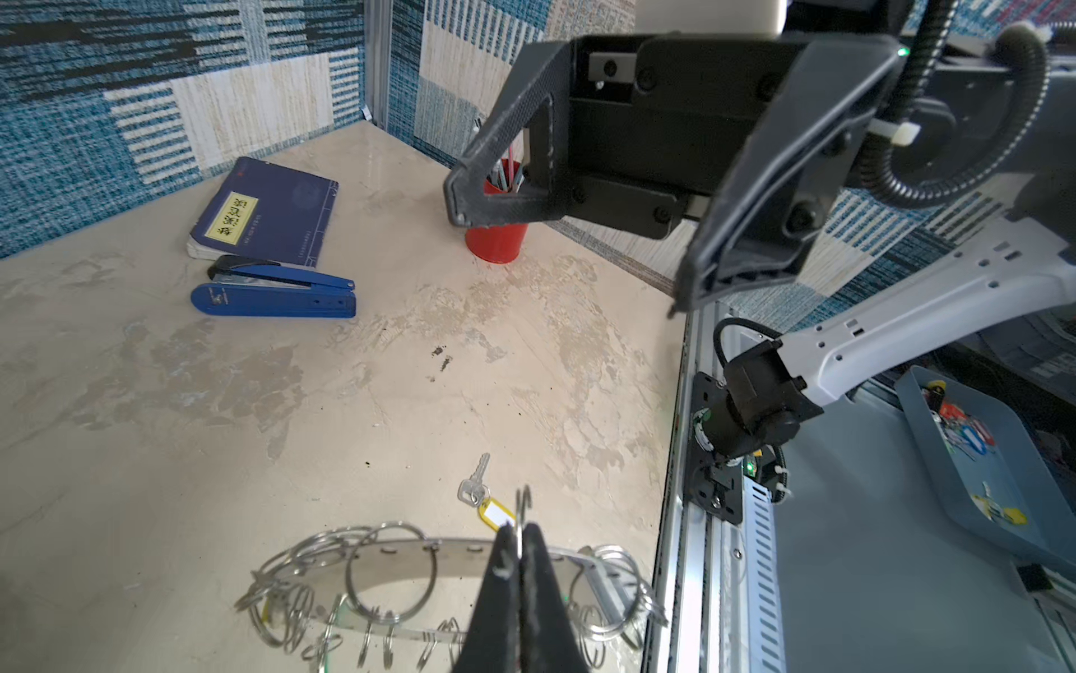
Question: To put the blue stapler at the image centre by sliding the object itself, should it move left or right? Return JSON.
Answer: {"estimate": "right"}

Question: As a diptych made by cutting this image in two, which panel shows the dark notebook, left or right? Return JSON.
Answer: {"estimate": "left"}

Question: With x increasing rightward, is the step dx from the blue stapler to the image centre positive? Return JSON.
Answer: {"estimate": "yes"}

